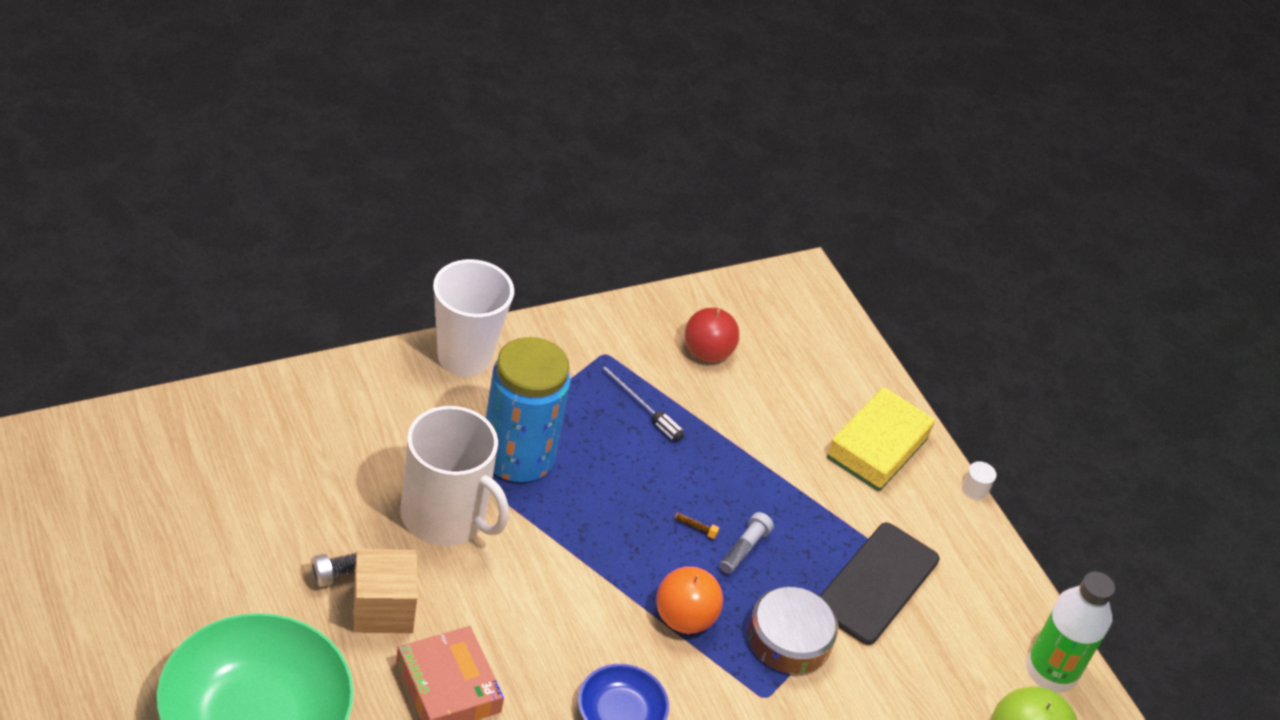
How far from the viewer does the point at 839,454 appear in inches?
79.96

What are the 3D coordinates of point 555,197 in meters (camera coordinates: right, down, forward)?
(-0.154, -0.296, 3.474)

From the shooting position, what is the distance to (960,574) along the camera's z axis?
1968mm

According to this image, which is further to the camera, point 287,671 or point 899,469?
point 899,469

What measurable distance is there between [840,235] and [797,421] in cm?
149.1

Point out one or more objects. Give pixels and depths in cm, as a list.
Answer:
- screwdriver (657,416): 203.2 cm

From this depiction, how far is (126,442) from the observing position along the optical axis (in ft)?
6.282

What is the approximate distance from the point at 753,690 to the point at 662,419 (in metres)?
0.334

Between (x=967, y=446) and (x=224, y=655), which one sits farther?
(x=967, y=446)

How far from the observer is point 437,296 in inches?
77.71

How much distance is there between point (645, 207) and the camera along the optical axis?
3.494m

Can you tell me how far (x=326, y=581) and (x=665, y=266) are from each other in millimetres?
1659

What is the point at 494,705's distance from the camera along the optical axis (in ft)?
5.749

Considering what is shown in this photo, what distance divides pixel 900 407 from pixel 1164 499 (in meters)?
1.288

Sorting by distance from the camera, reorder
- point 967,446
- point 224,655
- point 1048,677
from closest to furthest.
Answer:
point 224,655 < point 1048,677 < point 967,446

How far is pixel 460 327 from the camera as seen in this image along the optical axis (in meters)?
1.980

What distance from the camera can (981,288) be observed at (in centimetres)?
348.7

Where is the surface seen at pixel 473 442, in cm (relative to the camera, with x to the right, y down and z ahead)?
(-16.5, 8.2, 189.2)
